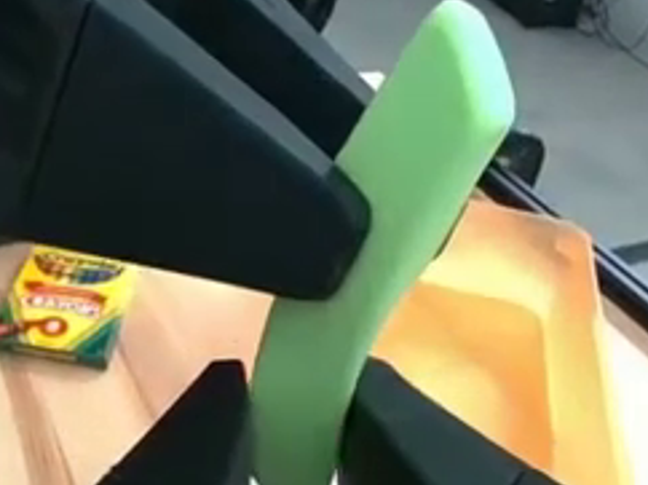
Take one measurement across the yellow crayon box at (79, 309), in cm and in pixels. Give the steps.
Physical size ≈ 7.2 cm
Opposite edges: (8, 295), (121, 318)
Size in pixels = √((121 - 8)² + (318 - 295)²) = 115 px
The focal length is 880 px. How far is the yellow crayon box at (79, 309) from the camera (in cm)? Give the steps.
Depth = focal length · physical size / size in pixels = 880 · 7.2 / 115 = 55.1 cm
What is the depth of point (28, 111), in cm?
9.6
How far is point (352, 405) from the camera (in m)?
0.10
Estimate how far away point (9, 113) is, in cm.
9.8
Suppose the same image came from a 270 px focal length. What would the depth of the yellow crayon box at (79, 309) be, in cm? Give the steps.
Depth = focal length · physical size / size in pixels = 270 · 7.2 / 115 = 16.9 cm
